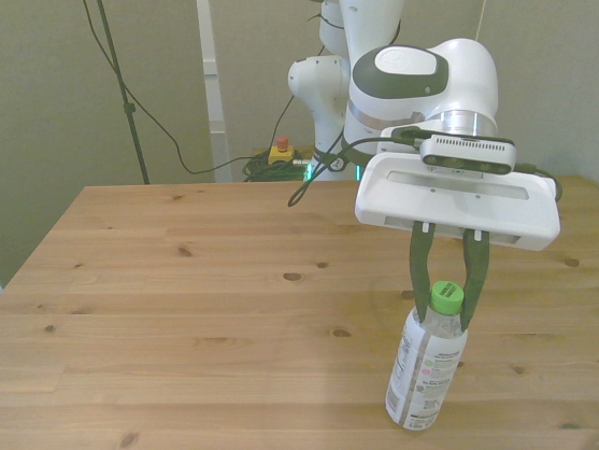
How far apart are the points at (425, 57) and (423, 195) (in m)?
0.162
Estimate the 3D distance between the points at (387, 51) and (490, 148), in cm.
16.1
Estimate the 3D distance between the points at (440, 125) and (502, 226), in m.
0.124
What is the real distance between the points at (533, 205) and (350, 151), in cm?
24.1
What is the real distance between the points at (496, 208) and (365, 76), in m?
0.203
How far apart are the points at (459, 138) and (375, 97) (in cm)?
10.3
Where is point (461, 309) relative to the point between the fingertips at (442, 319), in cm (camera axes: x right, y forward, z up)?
1.7, -0.2, 1.0
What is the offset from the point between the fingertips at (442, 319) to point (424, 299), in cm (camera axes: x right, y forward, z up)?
-1.7, 0.0, 1.8
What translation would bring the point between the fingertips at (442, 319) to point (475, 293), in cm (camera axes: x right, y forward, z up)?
2.9, -0.4, 2.5
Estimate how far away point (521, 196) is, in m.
0.425
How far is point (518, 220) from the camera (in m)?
0.411
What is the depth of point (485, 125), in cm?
44.3
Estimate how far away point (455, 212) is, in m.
0.424
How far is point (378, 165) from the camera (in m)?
0.458
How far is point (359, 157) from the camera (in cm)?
57.7
